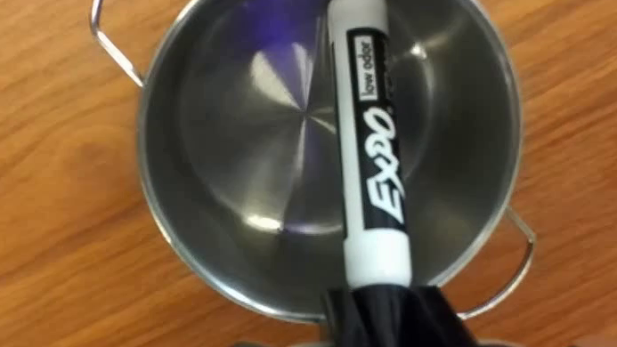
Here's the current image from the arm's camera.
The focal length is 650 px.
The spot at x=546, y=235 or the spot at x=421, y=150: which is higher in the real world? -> the spot at x=421, y=150
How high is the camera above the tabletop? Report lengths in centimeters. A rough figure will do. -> approximately 23cm
